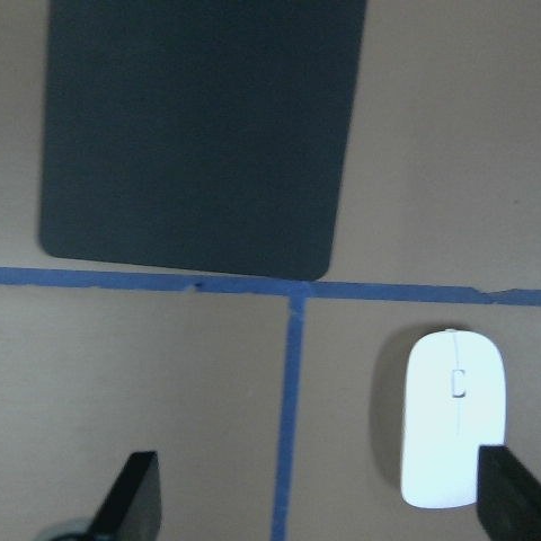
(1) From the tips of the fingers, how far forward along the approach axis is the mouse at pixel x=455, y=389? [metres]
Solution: approx. 0.134 metres
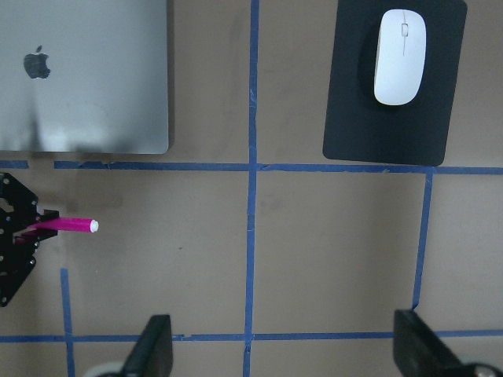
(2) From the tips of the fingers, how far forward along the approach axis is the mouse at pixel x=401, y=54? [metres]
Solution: approx. 0.300 metres
